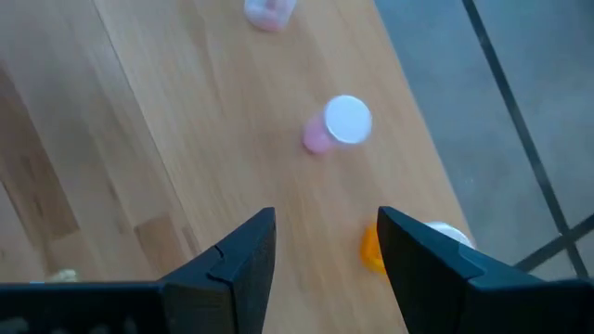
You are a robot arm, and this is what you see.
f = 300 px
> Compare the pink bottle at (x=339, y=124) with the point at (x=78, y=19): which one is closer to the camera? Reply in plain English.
That's the pink bottle at (x=339, y=124).
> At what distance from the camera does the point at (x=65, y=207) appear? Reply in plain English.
I'd estimate 11.9 inches.
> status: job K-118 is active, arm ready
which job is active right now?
the active job is K-118.
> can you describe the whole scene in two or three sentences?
the view looks down on a light wooden tabletop with some small pink and orange bottles on it. two black gripper fingers come in from the bottom, and one partly hides the orange bottle. a grey floor with dark lines shows past the table's edge on the right.
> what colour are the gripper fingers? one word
black
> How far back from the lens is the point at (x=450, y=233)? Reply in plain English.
About 6.5 inches.
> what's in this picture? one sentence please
a robot gripper's two dark fingers reach over a wooden surface with a few small white-capped bottles on it.
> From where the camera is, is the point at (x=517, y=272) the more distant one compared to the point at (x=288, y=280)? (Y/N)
N.
